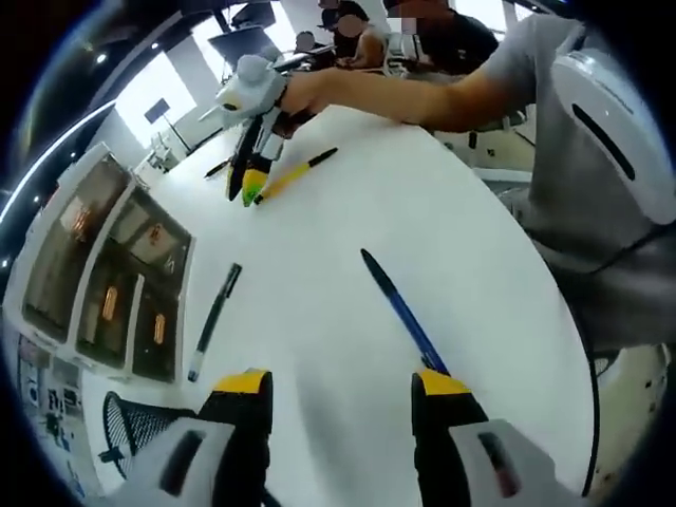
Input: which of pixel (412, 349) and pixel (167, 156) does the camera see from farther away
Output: pixel (167, 156)
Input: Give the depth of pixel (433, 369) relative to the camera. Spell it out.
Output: fourteen centimetres
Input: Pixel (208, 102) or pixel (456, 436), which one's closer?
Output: pixel (456, 436)
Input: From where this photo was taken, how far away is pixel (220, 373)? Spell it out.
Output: eighteen centimetres
